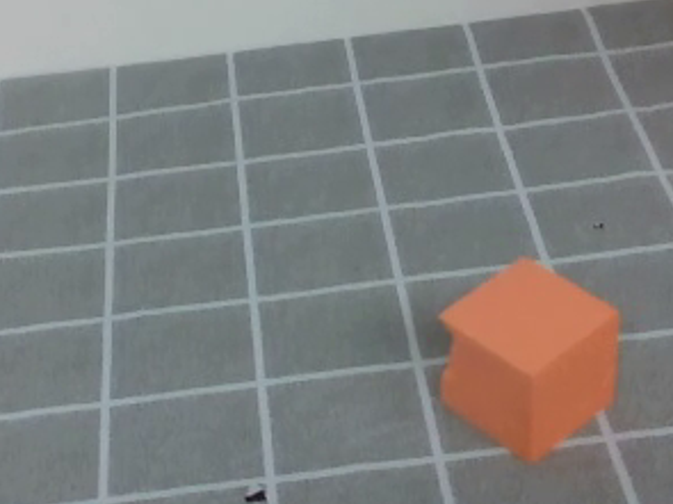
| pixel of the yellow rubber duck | No yellow rubber duck in this image. |
| viewer distance to the spot at (167, 388) | 0.432 meters. |
| depth at the spot at (487, 26) | 0.588 meters. |
| salmon-orange cube visible | Yes. |
